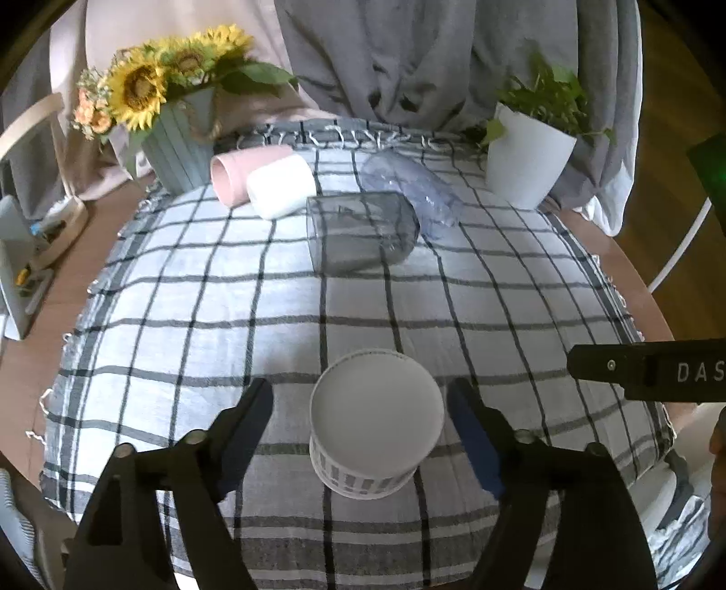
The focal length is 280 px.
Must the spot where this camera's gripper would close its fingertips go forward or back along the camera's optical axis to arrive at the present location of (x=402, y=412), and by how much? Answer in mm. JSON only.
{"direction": "back", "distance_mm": 32}

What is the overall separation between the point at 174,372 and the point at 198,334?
0.133 ft

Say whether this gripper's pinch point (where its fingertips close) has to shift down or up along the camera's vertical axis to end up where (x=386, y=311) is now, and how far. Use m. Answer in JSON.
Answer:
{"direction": "up", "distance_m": 0.032}

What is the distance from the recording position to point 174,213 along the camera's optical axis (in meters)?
0.321

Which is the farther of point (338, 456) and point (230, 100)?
point (230, 100)

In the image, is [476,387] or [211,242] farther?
[211,242]

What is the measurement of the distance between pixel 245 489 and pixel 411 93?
58.9 cm

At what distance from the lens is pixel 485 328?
235mm

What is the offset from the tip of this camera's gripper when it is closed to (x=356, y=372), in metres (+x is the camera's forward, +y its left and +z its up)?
(-0.024, 0.001, 0.010)

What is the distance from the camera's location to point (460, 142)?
458 mm

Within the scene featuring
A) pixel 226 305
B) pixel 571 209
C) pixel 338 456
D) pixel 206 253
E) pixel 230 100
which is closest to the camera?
pixel 338 456

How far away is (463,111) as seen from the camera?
43.2 cm

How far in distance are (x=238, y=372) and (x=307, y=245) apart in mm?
151

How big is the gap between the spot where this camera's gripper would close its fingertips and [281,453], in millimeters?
88

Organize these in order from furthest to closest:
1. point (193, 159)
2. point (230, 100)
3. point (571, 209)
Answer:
point (571, 209), point (230, 100), point (193, 159)

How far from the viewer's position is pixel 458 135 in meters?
0.453

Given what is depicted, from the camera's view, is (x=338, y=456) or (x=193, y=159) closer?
(x=338, y=456)

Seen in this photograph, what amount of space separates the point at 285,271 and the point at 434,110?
0.405 meters

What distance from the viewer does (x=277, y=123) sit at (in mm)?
424

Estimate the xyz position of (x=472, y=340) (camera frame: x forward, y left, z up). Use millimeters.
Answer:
(226, -98, -28)

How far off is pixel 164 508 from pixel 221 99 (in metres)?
0.573

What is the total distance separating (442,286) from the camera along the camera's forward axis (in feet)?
0.862

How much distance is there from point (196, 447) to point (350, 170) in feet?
1.369

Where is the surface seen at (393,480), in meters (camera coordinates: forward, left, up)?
(0.095, -0.013, -0.069)

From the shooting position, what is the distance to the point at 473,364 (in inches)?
8.35

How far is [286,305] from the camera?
23.8 centimetres

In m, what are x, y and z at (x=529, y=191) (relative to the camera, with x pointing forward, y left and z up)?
(0.357, -0.272, 0.186)
